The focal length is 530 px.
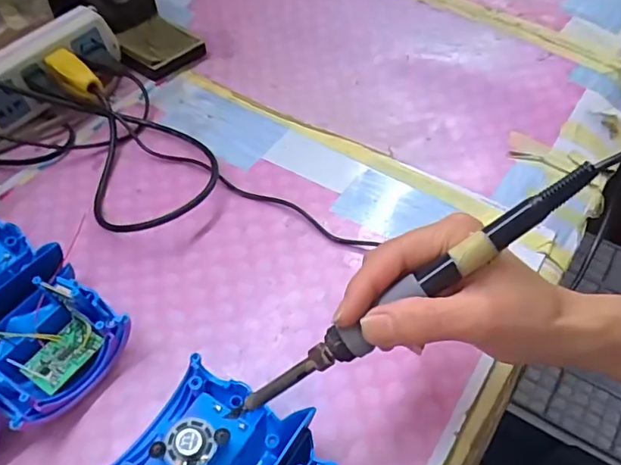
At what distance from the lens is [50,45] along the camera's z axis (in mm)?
502

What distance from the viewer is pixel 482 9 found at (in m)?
0.570

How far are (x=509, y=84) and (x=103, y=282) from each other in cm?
38.8

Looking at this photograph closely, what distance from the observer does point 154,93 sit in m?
0.526

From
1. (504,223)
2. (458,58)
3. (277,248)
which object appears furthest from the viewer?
(458,58)

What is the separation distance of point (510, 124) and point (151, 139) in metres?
0.320

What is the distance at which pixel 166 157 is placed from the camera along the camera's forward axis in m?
0.465

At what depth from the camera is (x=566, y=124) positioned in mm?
459

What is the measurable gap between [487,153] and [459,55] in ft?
0.402

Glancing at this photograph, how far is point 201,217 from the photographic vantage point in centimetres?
42.5

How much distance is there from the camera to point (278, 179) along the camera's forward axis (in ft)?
1.477

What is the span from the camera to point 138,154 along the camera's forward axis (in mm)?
466

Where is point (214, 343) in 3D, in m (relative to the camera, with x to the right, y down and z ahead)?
(-0.064, 0.074, 0.354)

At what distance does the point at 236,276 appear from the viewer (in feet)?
1.275

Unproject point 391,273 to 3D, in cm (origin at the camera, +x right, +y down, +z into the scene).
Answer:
(3.9, 2.0, 24.9)

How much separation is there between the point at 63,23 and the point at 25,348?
1.046 ft

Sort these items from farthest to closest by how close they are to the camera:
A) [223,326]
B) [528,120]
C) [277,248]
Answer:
[528,120]
[277,248]
[223,326]

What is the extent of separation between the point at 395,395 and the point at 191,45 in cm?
41.7

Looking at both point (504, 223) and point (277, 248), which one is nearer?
point (504, 223)

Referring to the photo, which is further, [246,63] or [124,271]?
[246,63]

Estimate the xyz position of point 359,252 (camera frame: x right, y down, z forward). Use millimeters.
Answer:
(37, 15, 395)

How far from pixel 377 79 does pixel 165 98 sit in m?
0.204

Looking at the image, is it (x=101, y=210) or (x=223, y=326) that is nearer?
(x=223, y=326)
